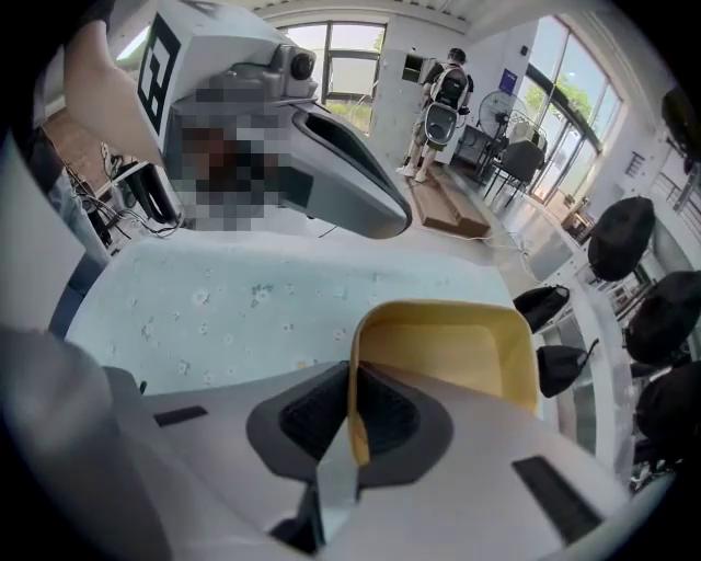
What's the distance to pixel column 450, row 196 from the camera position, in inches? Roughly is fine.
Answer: 60 inches
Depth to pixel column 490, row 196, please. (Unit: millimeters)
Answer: 1577 millimeters
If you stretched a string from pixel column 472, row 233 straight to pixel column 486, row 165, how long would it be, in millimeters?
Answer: 1975 millimeters
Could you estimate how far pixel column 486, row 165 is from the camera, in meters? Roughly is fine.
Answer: 2.01 meters
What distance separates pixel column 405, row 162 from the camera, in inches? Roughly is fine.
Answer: 91 inches
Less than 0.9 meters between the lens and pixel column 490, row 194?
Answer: no
